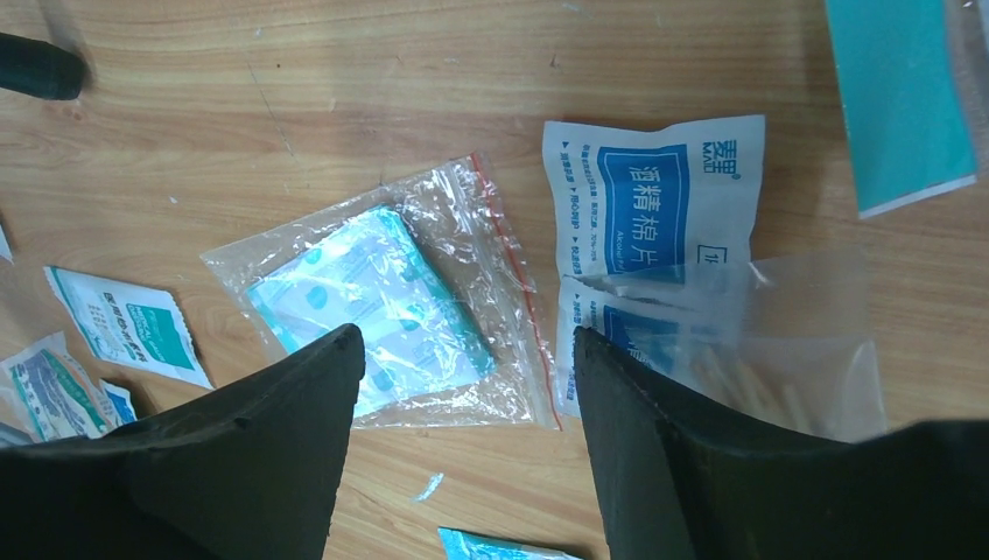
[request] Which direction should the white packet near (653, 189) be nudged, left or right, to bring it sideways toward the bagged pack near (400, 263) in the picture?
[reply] left
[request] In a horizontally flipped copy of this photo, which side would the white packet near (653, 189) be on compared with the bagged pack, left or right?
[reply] left
